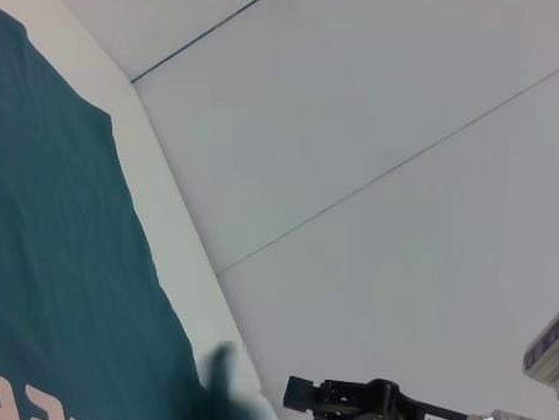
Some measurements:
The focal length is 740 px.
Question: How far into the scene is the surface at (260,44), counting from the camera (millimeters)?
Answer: Roughly 1143 millimeters.

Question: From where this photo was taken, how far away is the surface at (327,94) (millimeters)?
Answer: About 1078 millimeters from the camera.

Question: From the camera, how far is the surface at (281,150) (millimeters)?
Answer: Estimated at 1064 millimeters.

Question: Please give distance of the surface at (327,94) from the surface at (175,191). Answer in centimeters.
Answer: About 25.8 centimeters apart.

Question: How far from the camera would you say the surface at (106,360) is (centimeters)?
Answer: Somewhere near 49.6 centimeters.

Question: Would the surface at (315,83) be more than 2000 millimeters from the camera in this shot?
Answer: Nope.

